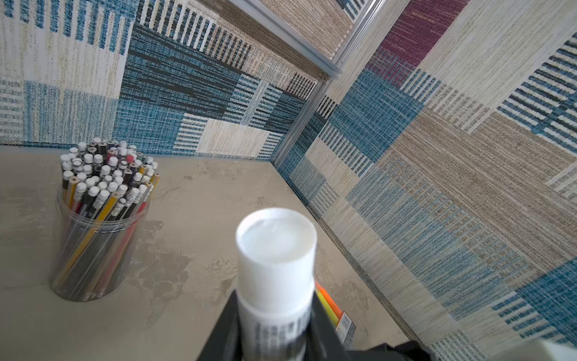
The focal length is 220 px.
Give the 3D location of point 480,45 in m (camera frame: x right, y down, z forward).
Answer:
(0.445, -0.295, 0.541)

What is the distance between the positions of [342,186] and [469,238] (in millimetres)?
341

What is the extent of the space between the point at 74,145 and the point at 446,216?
2.852ft

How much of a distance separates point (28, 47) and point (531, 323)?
41.16 inches

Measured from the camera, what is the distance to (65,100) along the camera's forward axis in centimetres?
37.3

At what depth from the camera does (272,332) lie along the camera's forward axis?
0.220 feet

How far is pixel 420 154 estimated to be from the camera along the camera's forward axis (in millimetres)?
621

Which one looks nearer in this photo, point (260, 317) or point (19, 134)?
point (260, 317)

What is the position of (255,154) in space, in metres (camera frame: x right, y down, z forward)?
(-0.128, -0.092, 0.825)

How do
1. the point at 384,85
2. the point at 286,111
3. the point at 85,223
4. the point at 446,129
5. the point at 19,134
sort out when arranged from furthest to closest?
the point at 286,111
the point at 384,85
the point at 446,129
the point at 19,134
the point at 85,223

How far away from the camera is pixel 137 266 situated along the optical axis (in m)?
0.333

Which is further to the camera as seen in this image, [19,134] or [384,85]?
[384,85]

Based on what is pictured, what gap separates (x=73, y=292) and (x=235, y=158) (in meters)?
0.560

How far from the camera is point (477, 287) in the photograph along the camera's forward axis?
0.562 metres

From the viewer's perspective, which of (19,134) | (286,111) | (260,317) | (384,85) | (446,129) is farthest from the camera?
(286,111)

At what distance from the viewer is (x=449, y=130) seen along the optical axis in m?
0.581

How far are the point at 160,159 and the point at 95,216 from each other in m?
0.355

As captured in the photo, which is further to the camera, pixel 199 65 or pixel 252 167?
pixel 252 167

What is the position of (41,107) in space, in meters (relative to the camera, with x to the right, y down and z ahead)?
(-0.435, -0.121, 0.358)

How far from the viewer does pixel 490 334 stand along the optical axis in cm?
55.3

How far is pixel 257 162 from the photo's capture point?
0.799 m

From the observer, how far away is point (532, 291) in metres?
0.509

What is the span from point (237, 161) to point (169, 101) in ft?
0.904
